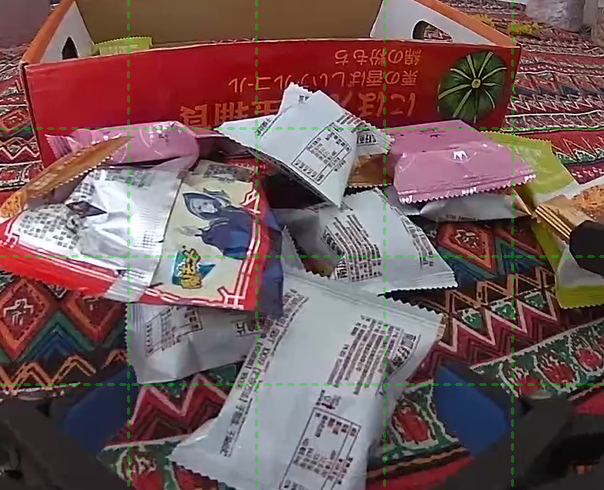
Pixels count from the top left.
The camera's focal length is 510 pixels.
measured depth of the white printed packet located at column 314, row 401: 147 mm
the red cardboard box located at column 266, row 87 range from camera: 286 mm
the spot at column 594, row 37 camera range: 670 mm
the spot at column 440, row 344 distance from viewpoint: 196 mm
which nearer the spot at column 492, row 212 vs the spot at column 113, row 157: The spot at column 113, row 157
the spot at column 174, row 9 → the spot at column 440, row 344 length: 400 mm
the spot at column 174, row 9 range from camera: 440 mm
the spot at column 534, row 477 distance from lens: 70 mm
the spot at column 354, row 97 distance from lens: 307 mm
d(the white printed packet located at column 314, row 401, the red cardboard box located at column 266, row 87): 197 mm
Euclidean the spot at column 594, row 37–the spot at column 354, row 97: 615 mm
